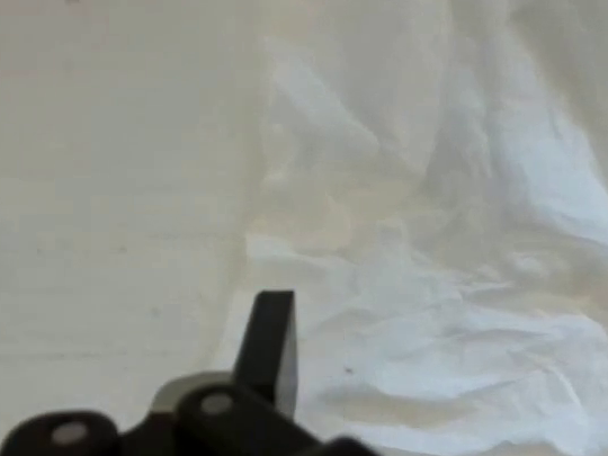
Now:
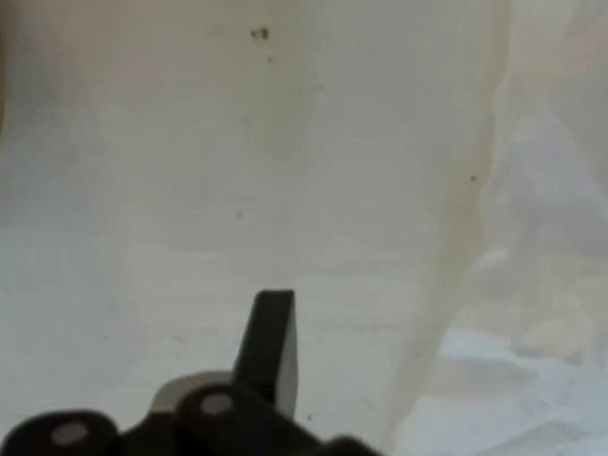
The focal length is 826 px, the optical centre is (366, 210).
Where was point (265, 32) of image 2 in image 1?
out of view
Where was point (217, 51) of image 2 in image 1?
[34, 14]
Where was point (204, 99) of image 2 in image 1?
[28, 53]
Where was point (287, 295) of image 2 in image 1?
on the gripper
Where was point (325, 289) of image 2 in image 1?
[149, 206]
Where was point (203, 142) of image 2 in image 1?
[32, 88]
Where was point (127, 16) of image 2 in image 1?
out of view
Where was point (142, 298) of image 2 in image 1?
out of view
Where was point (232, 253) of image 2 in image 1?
[68, 178]
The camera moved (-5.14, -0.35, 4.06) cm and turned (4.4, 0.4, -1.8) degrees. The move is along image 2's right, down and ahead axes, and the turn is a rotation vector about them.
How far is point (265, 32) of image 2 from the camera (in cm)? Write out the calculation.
In image 1: out of view, so can't triangulate
Estimated depth: about 16.2 cm
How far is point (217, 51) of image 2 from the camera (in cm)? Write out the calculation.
In image 1: (34, 14)
Lens distortion: small
With the camera's turn undone = (34, 14) rotated by (-4.4, -0.4, 1.8) degrees = (38, 69)
Disparity in x = 38 - 217 = -179 px
Pixels from centre = 38 - 366 = -328 px
Depth = (focal length * move right - pixels from centre * move ahead) / disparity = (826 * (-5.14) - (-328) * 4.06) / (-179) = (-4245.64 - (-1331.68)) / (-179) = -2913.96 / (-179) = 16.3 cm
